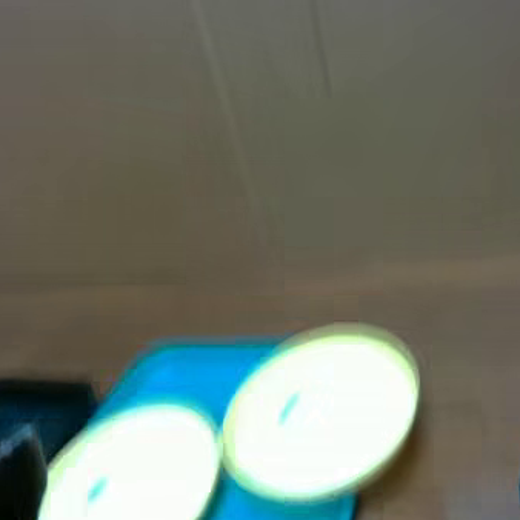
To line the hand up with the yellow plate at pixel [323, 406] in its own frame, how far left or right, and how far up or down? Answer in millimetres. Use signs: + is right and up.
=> (40, -244)
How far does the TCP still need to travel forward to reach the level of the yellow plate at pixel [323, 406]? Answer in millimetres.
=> 313
